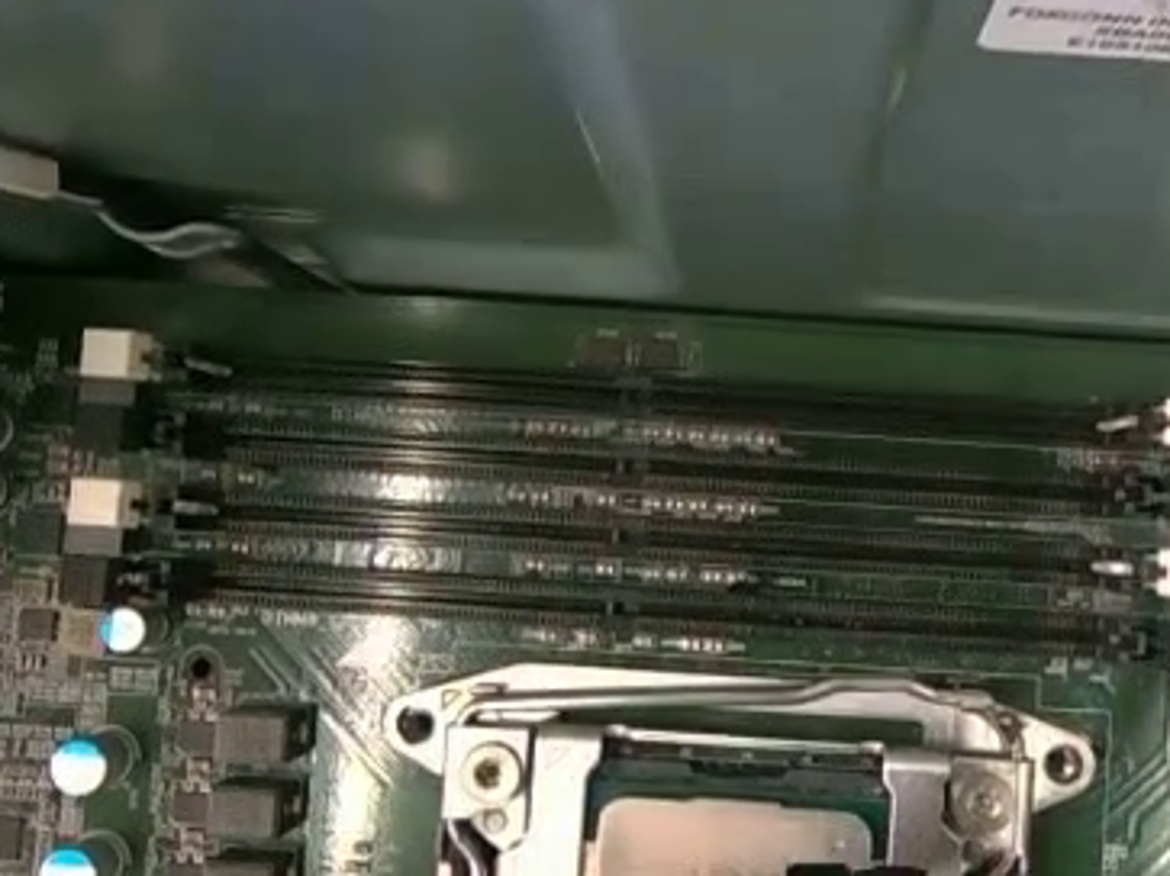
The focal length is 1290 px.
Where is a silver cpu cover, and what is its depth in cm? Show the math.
Location: (633, 813)
Opposite edges: (440, 859), (1026, 842)
Size in pixels = sqrt((1026 - 440)**2 + (859 - 842)**2) = 586 px
Actual size ~ 8.3 cm
Depth = focal length * actual size / size in pixels = 1290 * 8.3 / 586 = 18.3 cm
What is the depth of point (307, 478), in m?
0.186
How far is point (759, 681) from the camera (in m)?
0.185
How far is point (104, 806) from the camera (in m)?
0.183
